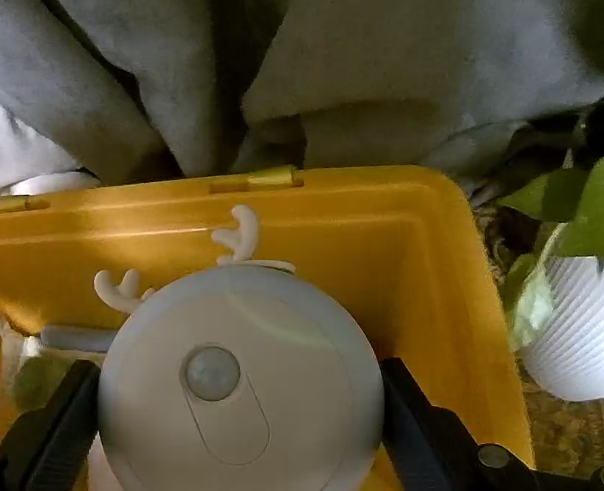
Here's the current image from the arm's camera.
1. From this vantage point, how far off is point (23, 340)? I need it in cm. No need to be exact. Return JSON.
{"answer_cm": 27}
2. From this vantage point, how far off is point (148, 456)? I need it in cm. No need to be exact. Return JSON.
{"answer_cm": 9}
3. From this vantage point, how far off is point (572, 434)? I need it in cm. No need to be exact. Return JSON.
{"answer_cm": 25}
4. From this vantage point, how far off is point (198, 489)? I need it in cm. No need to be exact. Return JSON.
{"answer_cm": 9}
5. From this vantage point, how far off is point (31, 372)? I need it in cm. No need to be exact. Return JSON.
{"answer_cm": 25}
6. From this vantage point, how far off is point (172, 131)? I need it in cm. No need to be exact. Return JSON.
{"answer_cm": 26}
